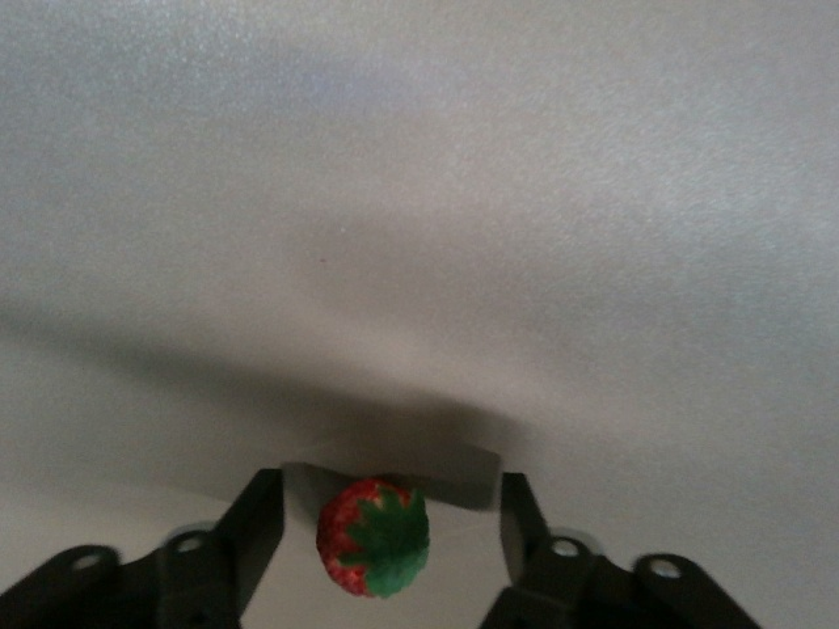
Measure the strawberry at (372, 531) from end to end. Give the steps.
True size ≈ 3.2 cm
Endpoints: (372, 477), (372, 596)
Size in pixels = 596 - 477 = 119 px
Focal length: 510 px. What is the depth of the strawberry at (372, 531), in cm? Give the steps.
Depth = focal length * true size / size in pixels = 510 * 3.2 / 119 = 13.7 cm
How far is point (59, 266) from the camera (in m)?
0.13
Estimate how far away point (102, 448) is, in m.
0.15
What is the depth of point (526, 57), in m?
0.12
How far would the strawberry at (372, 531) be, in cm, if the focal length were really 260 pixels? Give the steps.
Depth = focal length * true size / size in pixels = 260 * 3.2 / 119 = 7.0 cm
